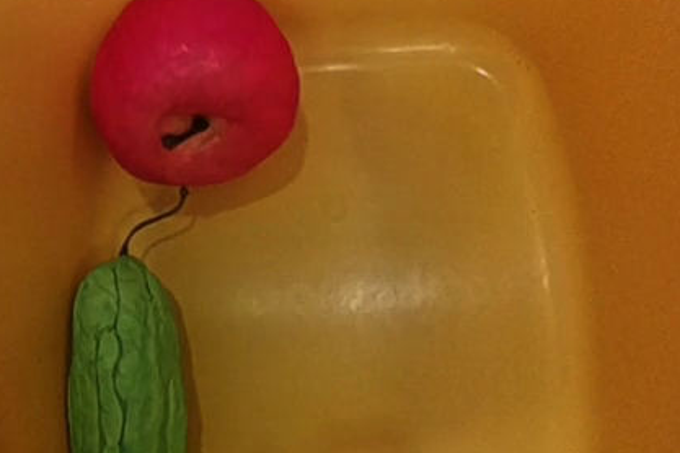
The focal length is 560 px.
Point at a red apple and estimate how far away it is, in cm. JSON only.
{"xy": [194, 79], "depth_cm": 16.0}
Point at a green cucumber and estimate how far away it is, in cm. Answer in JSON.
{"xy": [129, 417], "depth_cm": 16.7}
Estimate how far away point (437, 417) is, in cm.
19.1
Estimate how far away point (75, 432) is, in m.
0.172
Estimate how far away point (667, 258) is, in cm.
13.6
